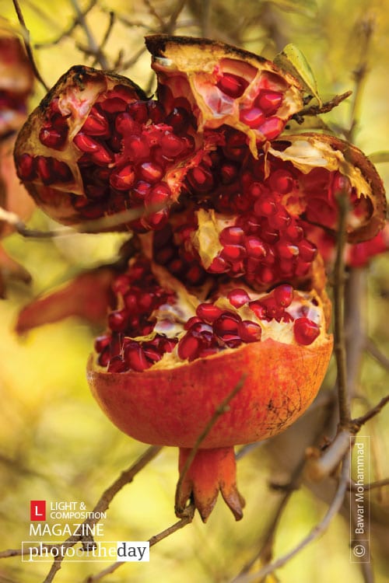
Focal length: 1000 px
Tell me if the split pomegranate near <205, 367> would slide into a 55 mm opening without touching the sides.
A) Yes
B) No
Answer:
B
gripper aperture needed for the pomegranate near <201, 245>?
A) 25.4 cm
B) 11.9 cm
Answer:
B
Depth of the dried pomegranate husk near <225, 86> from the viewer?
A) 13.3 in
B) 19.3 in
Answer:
A
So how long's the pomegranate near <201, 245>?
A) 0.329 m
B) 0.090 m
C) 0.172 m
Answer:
C
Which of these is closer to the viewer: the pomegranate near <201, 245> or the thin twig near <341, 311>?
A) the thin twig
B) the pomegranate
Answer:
A
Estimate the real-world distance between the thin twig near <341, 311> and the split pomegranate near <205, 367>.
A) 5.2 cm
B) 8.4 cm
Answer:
A
